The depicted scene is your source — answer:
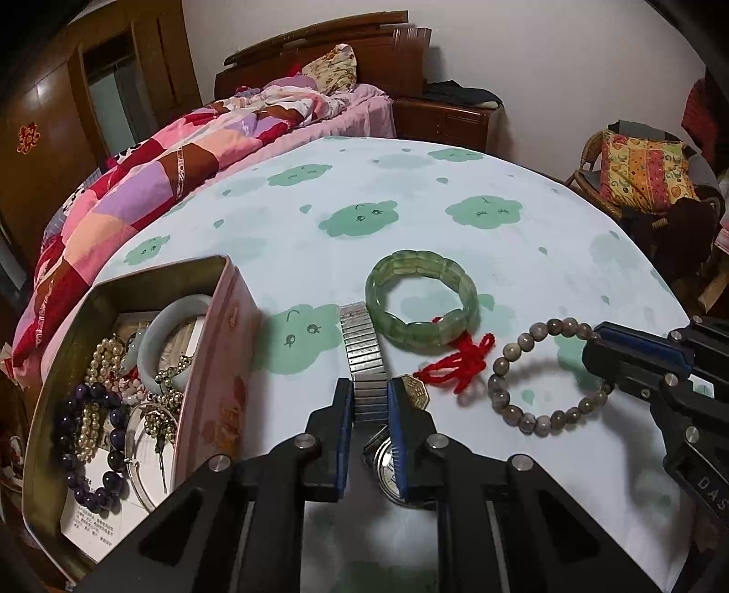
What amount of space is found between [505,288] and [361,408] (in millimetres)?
118

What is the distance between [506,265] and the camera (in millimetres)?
176

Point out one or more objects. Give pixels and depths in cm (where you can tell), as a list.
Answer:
- small brass charm (417, 390): 13.0 cm
- red knotted cord (460, 363)
- green stone bracelet (422, 301)
- wristwatch (363, 361): 12.6 cm
- pale jade bangle (157, 338)
- open pink tin (219, 365): 11.3 cm

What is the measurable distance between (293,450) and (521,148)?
190.1 cm

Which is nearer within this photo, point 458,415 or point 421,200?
point 458,415

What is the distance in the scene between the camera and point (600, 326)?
102 mm

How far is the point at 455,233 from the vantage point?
19.9 centimetres

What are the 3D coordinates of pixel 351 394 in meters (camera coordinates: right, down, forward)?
(-0.007, 0.032, 0.111)

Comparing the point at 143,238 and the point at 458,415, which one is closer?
the point at 458,415

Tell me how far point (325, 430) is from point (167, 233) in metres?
0.29

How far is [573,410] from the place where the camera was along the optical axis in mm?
106

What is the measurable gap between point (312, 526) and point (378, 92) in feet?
5.85

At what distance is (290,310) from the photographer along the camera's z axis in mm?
169

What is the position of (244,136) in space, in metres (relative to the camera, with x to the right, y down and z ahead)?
(-0.452, -0.652, 0.806)

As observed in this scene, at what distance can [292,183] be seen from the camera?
26.9 centimetres

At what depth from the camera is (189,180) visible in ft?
2.15

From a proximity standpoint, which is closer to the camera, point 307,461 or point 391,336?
point 307,461

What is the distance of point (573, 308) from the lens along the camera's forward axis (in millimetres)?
147
